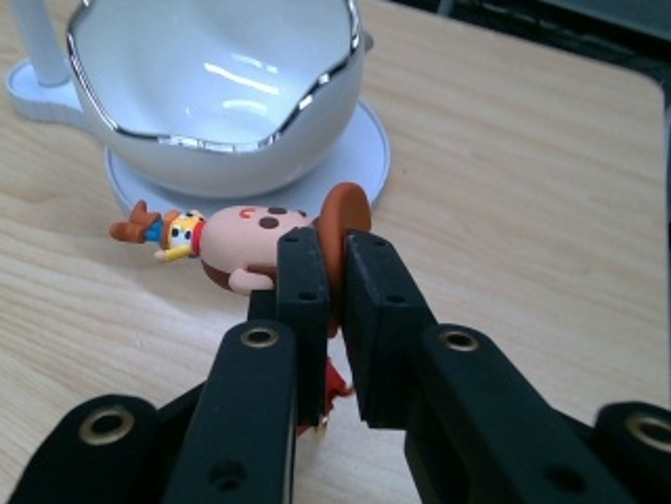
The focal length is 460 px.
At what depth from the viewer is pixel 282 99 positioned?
0.825ft

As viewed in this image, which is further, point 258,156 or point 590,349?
point 590,349

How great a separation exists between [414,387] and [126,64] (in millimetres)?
236

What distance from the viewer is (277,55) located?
25.5cm

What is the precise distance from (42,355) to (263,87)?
17.8cm

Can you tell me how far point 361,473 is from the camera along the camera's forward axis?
18.6 centimetres

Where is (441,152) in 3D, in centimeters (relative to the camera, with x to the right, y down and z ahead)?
(6.9, -6.6, 30.9)

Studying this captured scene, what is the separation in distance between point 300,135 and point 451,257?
0.114 metres

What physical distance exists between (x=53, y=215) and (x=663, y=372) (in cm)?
32.0

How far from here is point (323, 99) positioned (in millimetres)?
188

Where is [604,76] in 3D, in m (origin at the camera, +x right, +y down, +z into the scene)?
(0.219, -0.143, 0.392)

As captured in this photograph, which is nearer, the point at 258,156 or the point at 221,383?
the point at 221,383

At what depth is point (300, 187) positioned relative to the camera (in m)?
0.254

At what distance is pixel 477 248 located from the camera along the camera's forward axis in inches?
10.34

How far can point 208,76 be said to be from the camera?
0.261 m

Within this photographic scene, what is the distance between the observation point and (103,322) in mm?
204

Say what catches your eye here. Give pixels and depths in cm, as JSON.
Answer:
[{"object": "white egg-shaped bowl", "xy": [214, 93], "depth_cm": 25.8}]

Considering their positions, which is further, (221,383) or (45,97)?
(45,97)
